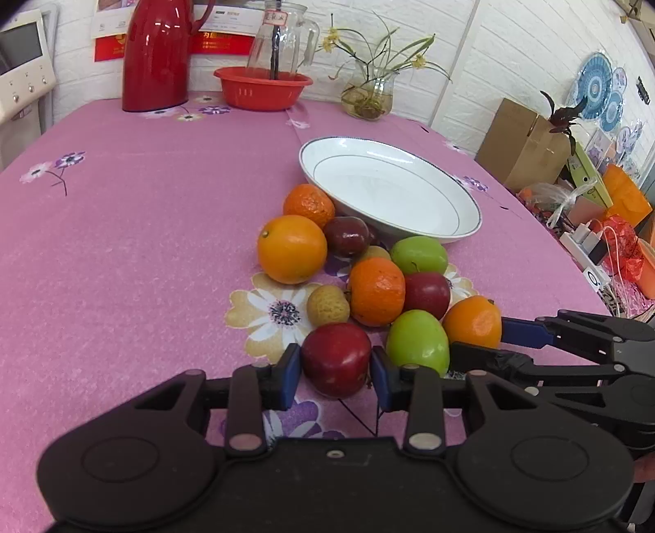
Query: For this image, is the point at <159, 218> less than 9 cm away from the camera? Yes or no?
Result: No
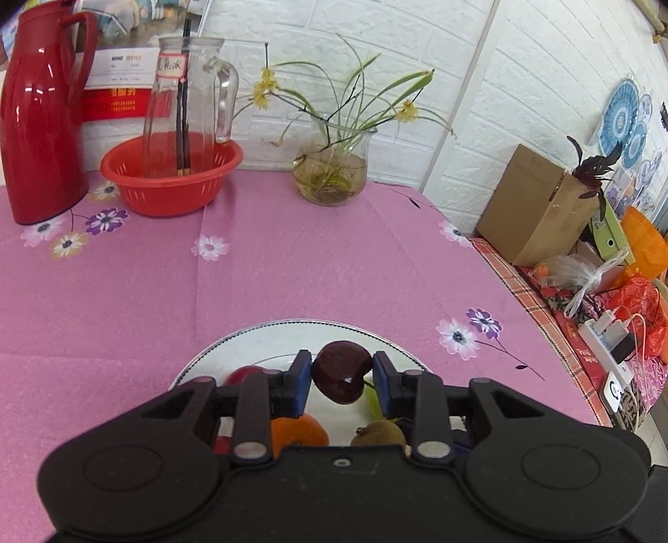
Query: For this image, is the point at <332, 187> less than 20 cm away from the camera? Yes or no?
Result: No
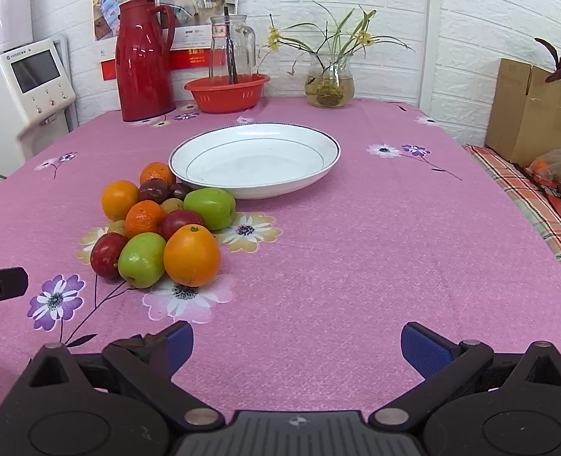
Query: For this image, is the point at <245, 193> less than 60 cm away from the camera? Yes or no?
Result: Yes
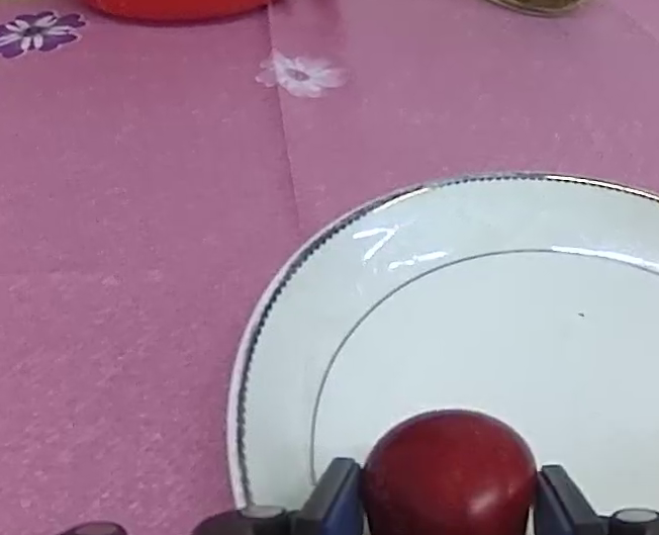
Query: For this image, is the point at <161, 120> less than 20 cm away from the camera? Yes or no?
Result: No
